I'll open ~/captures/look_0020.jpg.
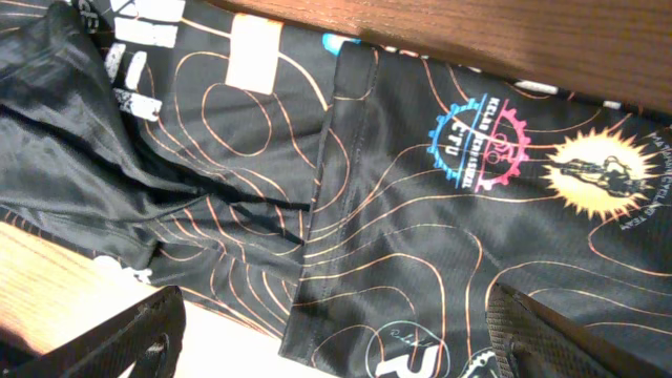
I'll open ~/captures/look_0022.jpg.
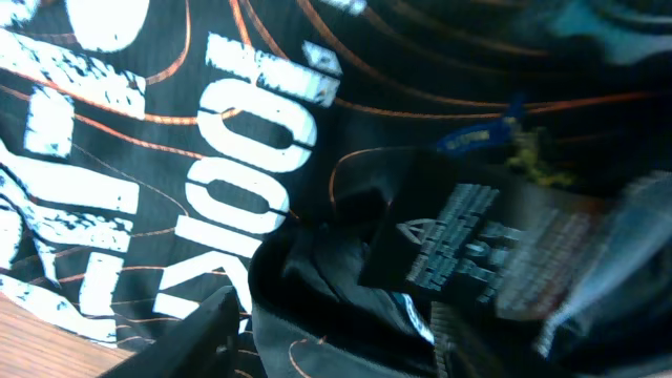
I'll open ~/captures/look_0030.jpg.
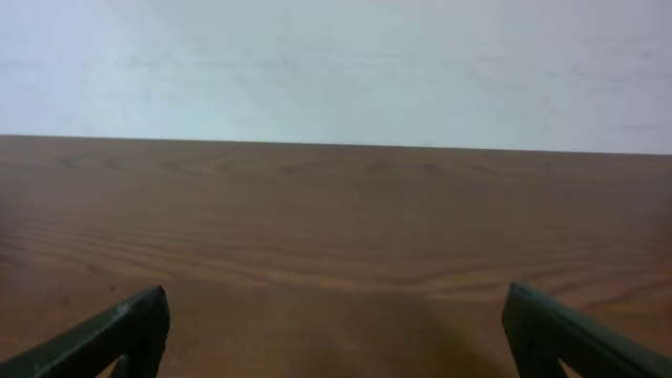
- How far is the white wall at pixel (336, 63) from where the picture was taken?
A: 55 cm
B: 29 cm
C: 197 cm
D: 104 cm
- A
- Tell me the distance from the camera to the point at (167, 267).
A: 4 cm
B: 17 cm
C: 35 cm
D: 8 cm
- C
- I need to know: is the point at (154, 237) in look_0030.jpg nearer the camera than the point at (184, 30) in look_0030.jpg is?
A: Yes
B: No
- A
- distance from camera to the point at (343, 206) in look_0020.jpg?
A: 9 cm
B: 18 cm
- B
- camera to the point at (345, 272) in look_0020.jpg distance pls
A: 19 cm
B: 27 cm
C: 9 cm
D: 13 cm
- A
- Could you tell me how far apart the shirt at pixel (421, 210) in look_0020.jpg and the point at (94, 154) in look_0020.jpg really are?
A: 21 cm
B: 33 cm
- A
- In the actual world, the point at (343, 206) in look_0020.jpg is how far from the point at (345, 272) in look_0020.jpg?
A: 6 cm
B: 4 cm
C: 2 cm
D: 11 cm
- B
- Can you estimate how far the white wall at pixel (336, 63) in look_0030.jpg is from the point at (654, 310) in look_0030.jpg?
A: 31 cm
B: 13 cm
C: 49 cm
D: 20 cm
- C
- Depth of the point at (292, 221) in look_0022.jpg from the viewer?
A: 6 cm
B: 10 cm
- B
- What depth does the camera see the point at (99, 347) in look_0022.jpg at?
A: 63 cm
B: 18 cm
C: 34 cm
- B
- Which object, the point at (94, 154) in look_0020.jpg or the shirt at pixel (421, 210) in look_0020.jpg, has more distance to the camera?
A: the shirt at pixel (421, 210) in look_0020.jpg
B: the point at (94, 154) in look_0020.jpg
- B
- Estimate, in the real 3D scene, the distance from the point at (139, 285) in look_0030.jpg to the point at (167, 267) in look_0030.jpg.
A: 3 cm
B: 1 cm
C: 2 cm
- A
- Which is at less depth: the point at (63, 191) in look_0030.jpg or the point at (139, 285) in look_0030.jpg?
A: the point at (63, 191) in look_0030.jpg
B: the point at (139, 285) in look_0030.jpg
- B
